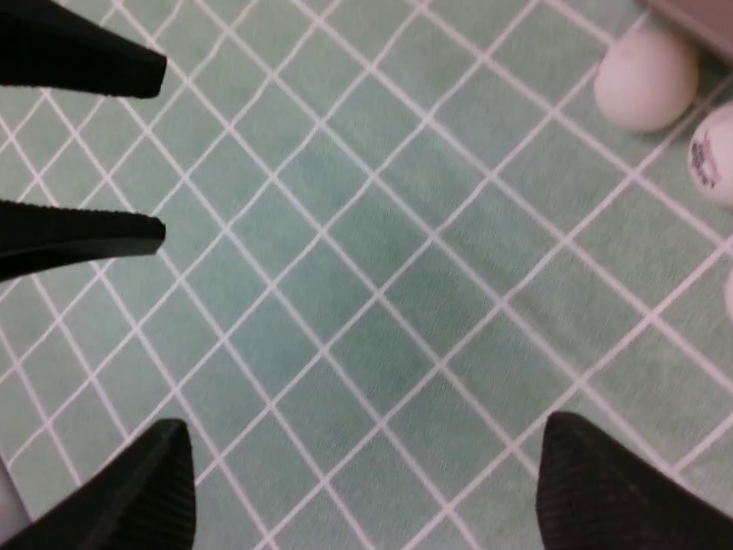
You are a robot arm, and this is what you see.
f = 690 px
What's nearer the camera in this picture, the point at (581, 457) or the point at (697, 213)?
(A) the point at (581, 457)
(B) the point at (697, 213)
(A)
From the camera, how far is the point at (300, 267)?
(A) 36.6 centimetres
(B) 19.0 centimetres
(A)
Could you tell me how far apart the point at (716, 257) and the point at (64, 475) really are?
(A) 25.3 centimetres
(B) 35.9 centimetres
(C) 17.8 centimetres
(B)
